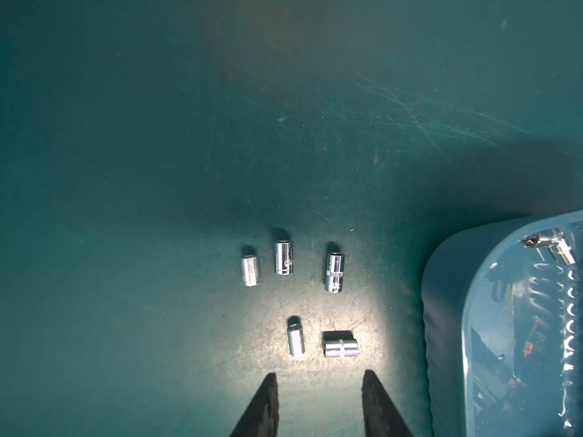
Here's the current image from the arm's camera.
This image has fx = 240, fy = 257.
Operator: Should the hand be moved left or right to match up with the small steel socket near (250, 261)?
Robot: Should be left.
Operator: Need the left-right offset of the small shiny chrome cylindrical socket near (335, 258) wrt the fingertips. (Unit: m)
Robot: It's 0.010 m to the right.
Operator: How far is the small steel socket near (250, 261) from where the picture was taken? (Unit: m)
Robot: About 0.164 m.
Operator: How far should I advance the hand so its fingertips are level with the small shiny chrome cylindrical socket near (335, 258)? (Unit: m)
Robot: Around 0.080 m to go.
